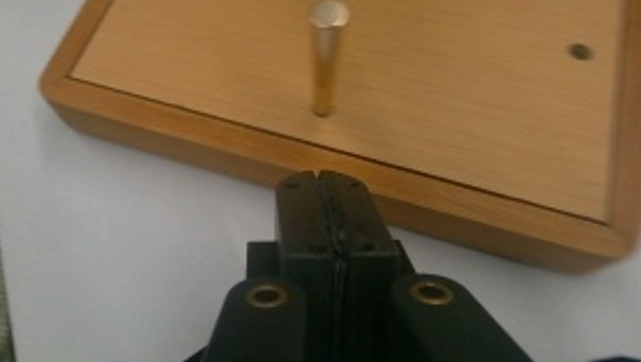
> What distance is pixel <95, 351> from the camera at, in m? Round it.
0.14 metres.
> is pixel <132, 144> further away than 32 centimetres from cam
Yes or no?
No.
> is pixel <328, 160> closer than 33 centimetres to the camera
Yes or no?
Yes.
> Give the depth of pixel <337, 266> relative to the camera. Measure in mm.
77 millimetres.
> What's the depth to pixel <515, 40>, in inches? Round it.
7 inches.
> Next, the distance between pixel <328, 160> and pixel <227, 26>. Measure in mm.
64 millimetres.
